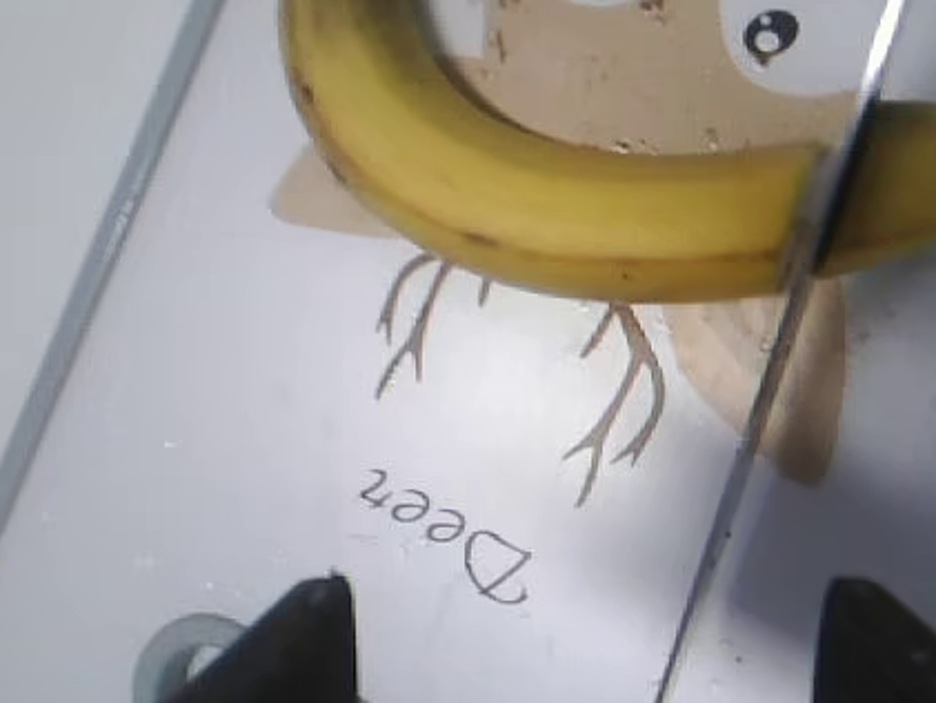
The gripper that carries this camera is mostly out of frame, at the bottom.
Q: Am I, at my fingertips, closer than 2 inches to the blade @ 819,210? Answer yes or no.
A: no
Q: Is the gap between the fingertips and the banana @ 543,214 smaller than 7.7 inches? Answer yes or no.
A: yes
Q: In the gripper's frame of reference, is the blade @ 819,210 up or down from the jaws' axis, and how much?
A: up by 1.1 inches
